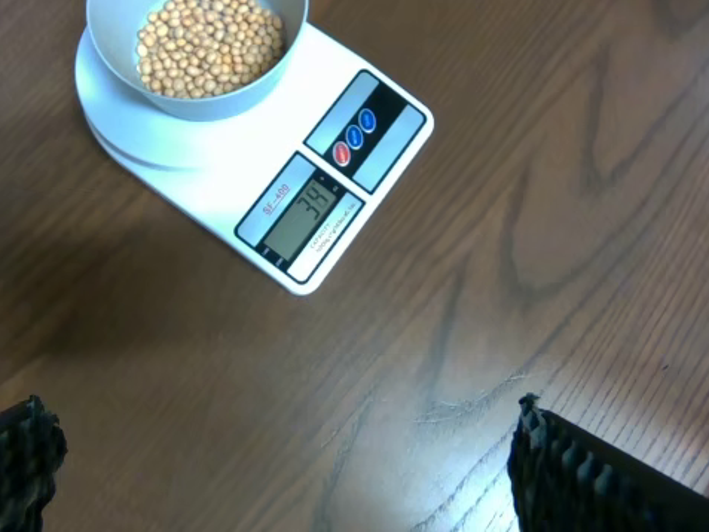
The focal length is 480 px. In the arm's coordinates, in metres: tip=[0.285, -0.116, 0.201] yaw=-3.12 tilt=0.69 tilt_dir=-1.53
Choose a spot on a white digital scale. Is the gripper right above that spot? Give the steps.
White digital scale: at (363, 165)
Where the gripper would land: (291, 396)
Offset right in the image ≈ 0.045 m
Offset up in the image ≈ 0.144 m
Image right, in the arm's axes = (cos(yaw), sin(yaw)) = (cos(-3.12), sin(-3.12)) = (-1.000, -0.022)
Image up, in the arm's axes = (-sin(yaw), cos(yaw)) = (0.022, -1.000)
Move = offset right × image right + offset up × image up = 0.045 × (-1.000, -0.022) + 0.144 × (0.022, -1.000) = (-0.042, -0.145) m
Target = tip + move = (0.285, -0.116) + (-0.042, -0.145) = (0.243, -0.261) m
Length of the move = √((-0.042)² + (-0.145)²) = 0.151 m
Lined up (within 0.02 m)? 0.151 ≥ 0.02, so no
